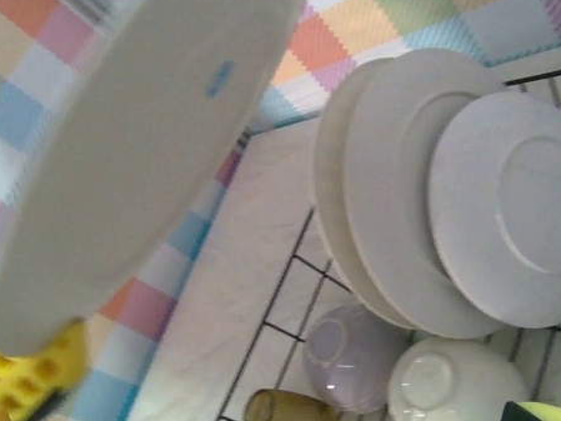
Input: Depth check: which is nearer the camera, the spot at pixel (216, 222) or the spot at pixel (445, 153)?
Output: spot at pixel (445, 153)
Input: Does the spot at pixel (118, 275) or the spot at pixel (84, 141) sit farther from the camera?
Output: spot at pixel (118, 275)
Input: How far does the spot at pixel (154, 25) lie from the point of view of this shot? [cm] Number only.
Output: 14.8
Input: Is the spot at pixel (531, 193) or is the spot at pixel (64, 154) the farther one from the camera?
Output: spot at pixel (531, 193)
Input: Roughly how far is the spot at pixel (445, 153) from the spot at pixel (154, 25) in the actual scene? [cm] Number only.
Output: 29.6
